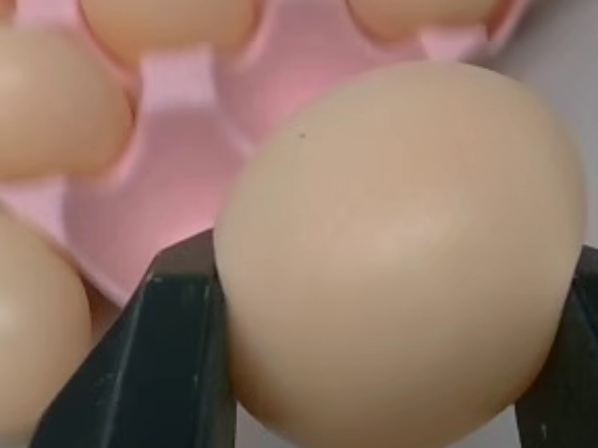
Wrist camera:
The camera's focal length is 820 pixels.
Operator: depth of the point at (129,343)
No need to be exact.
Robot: The distance between the lens and the point at (129,343) is 73 mm.
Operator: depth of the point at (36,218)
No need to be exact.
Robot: The distance between the lens and the point at (36,218) is 163 mm.
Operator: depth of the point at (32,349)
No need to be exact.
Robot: The distance between the lens and the point at (32,349) is 150 mm.
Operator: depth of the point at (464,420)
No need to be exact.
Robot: The distance between the lens and the point at (464,420) is 81 mm.
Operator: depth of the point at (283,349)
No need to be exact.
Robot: The distance between the lens and the point at (283,349) is 79 mm.
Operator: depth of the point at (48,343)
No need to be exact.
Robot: The distance between the lens and the point at (48,343) is 152 mm.
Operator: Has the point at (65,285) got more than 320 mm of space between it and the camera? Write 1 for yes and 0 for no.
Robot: 0
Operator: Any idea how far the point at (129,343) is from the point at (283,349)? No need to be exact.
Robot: In the real scene, the point at (129,343) and the point at (283,349) are separated by 15 mm, point to point.
